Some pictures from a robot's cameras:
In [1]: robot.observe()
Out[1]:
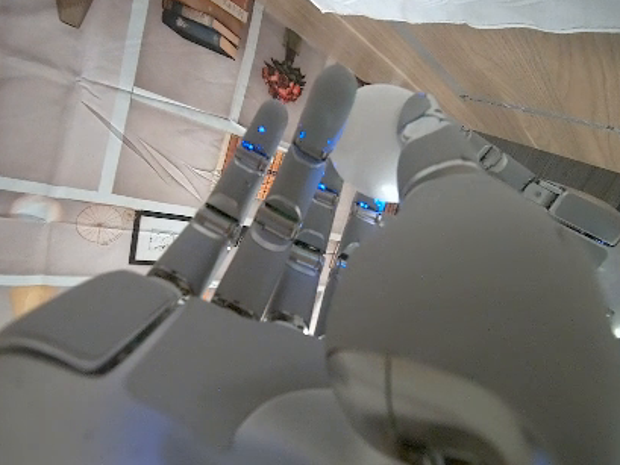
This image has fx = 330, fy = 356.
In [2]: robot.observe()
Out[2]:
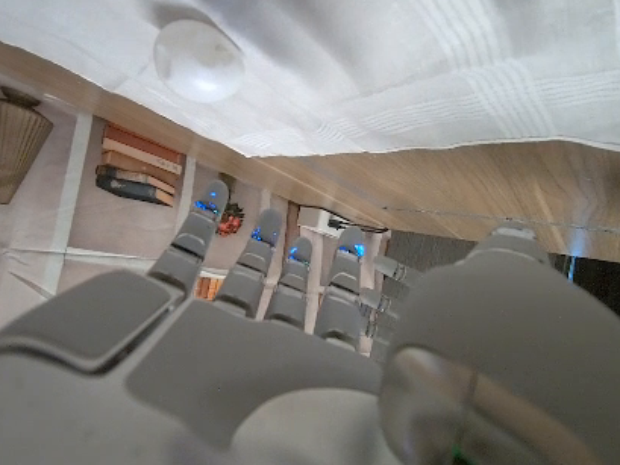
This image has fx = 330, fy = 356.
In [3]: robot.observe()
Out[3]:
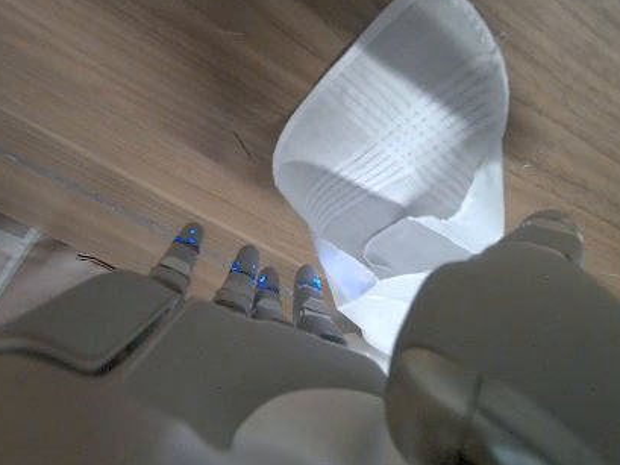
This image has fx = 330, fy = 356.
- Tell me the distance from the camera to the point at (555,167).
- 156 mm
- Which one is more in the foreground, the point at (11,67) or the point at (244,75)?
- the point at (244,75)
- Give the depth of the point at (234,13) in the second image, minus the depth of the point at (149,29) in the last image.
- 35 mm
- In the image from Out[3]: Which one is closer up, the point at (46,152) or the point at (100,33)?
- the point at (100,33)
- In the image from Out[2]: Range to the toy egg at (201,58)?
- 196 mm
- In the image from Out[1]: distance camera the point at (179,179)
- 551 mm
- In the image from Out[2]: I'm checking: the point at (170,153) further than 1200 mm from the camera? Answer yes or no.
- no
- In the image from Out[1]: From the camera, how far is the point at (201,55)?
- 502 mm
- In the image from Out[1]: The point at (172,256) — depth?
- 92 mm
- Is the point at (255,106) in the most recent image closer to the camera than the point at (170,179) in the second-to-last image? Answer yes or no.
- yes
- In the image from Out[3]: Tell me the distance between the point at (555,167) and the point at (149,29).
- 193 mm
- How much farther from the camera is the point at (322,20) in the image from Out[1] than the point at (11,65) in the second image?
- 138 mm
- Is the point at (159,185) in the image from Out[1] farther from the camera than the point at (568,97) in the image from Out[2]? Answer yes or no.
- yes
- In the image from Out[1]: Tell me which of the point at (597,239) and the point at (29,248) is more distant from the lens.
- the point at (29,248)
